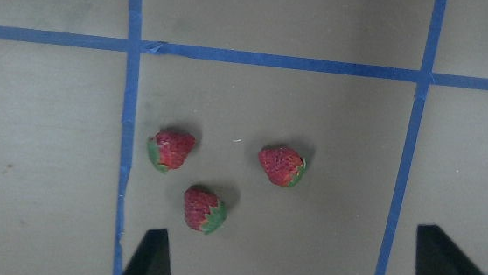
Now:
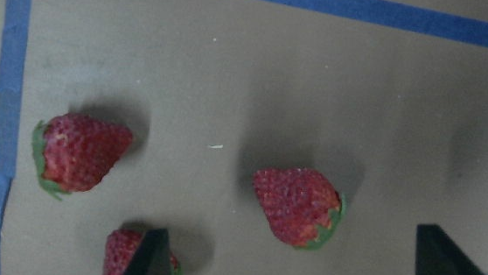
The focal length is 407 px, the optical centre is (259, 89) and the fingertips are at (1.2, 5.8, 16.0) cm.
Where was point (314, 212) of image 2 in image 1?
[289, 167]
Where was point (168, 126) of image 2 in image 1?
[212, 132]
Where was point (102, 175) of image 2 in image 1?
[183, 160]
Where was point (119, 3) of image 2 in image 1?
[183, 73]
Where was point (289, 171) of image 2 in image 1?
[276, 149]
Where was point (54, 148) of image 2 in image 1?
[163, 149]
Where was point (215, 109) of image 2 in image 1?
[235, 121]
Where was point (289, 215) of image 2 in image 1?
[278, 170]
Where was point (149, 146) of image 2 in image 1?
[203, 143]
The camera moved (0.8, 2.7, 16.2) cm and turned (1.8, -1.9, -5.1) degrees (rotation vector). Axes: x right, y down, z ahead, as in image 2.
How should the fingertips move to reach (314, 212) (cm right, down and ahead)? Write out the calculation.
Match in image 1: (289, 167)
Lens distortion: small
Without the rotation = (289, 167) rotated by (-1.8, 1.9, 5.1) degrees = (295, 184)
Parallax in y = 184 - 212 = -28 px
Pixels from centre = 184 - 89 = 95 px
Depth = (focal length * move down - pixels from centre * move ahead) / parallax = (407 * 2.7 - 95 * 16.2) / (-28) = (1098.9 - 1539) / (-28) = -440.1 / (-28) = 15.7 cm
Right of the camera = (x - centre x) * depth / focal length = (314 - 259) * 15.7 / 407 = 2.1 cm
Down from the camera = (y - centre y) * depth / focal length = (212 - 89) * 15.7 / 407 = 4.7 cm
Offset = (right, down, depth) - fingertips = (2.1, 4.7, 15.7) - (1.2, 5.8, 16.0) = (0.9, -1.1, -0.3) cm
Is that point where the fingertips would close? maybe
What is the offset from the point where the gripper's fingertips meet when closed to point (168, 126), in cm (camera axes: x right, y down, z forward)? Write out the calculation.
Match in image 1: (212, 132)
Lens distortion: small
Without the rotation = (212, 132) rotated by (-1.8, 1.9, 5.1) degrees = (221, 141)
Parallax in x = 221 - 168 = 53 px
Pixels from centre = 221 - 259 = -38 px
Depth = (focal length * move right - pixels from centre * move ahead) / parallax = (407 * 0.8 - (-38) * 16.2) / 53 = (325.6 - (-615.6)) / 53 = 941.2 / 53 = 17.8 cm
Right of the camera = (x - centre x) * depth / focal length = (168 - 259) * 17.8 / 407 = -4.0 cm
Down from the camera = (y - centre y) * depth / focal length = (126 - 89) * 17.8 / 407 = 1.6 cm
Offset = (right, down, depth) - fingertips = (-4.0, 1.6, 17.8) - (1.2, 5.8, 16.0) = (-5.2, -4.2, 1.8) cm
Is that point where the fingertips would close? no
